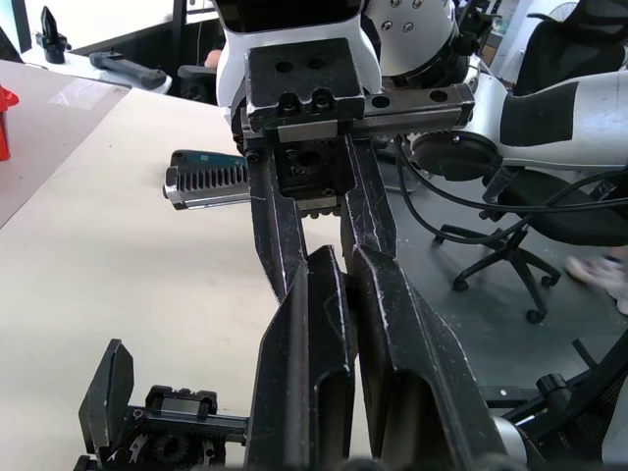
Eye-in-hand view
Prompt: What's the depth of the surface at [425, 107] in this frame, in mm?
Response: about 130 millimetres

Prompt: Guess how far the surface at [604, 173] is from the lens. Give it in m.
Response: about 0.305 metres

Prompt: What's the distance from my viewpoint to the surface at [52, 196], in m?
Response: about 0.391 metres

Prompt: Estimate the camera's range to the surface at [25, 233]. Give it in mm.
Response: about 346 millimetres

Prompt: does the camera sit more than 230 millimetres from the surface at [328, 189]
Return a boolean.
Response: false

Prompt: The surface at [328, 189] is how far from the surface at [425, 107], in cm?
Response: about 4.4 centimetres

